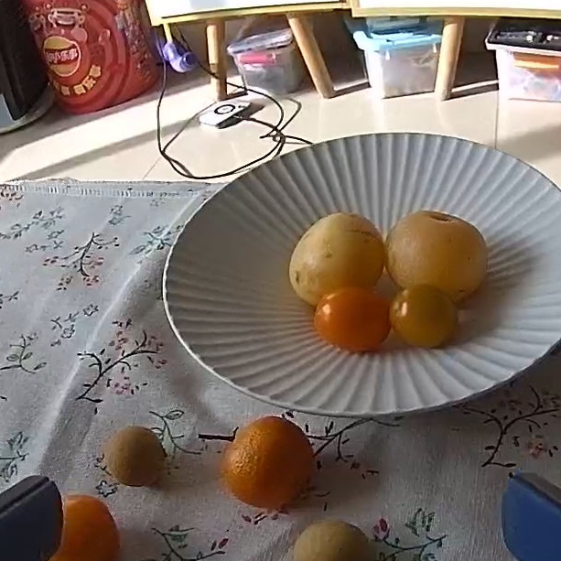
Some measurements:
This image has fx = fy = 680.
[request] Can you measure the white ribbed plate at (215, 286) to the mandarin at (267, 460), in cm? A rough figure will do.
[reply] 11 cm
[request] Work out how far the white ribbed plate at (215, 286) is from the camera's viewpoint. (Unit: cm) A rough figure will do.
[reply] 34 cm
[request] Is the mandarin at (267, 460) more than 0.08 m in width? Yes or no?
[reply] no
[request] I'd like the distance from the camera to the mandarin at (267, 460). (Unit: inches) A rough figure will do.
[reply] 10 in
